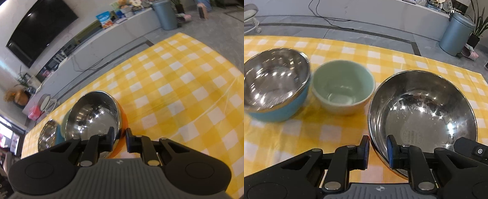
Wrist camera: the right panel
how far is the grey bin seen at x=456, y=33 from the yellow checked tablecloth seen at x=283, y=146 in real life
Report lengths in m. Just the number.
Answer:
1.542
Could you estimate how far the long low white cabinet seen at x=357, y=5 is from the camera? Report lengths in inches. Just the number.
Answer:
50.8
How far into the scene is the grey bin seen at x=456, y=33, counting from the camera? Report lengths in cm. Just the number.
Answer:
121.4
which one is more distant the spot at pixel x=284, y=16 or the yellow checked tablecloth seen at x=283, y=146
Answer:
spot at pixel x=284, y=16
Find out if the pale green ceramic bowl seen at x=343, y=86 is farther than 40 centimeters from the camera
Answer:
No.
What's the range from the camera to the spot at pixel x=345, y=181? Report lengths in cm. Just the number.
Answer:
6.4
